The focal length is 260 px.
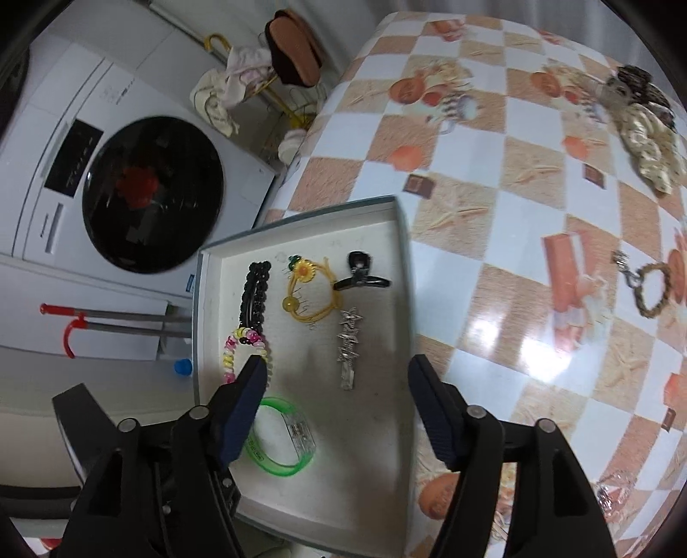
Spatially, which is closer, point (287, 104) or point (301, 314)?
point (301, 314)

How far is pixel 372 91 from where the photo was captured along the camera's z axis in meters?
0.24

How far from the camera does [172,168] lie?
62.1 centimetres

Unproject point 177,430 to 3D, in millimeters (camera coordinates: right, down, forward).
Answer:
(-47, 41, 61)

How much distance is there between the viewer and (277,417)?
0.22 meters

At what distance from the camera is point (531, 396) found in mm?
142

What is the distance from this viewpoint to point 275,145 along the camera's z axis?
3.600ft

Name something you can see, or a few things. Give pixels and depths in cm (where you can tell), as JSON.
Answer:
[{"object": "shallow white tray", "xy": [403, 301], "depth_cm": 19.1}, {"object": "green bangle", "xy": [281, 441]}, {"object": "washing machine", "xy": [150, 193], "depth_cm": 59.1}, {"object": "charm", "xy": [650, 292]}]

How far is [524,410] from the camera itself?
0.14 m

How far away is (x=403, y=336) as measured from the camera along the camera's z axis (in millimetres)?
188

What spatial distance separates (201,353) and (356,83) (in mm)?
364

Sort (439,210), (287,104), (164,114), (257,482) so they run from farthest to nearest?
(287,104) > (164,114) > (257,482) > (439,210)

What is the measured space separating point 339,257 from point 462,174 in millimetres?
130

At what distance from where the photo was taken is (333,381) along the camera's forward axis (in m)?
0.20

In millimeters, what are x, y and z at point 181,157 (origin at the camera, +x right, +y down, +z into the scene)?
(-477, -415, 631)

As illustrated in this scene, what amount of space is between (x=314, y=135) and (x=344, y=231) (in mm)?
137

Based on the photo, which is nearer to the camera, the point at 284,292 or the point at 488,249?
the point at 488,249

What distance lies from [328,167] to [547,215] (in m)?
0.21
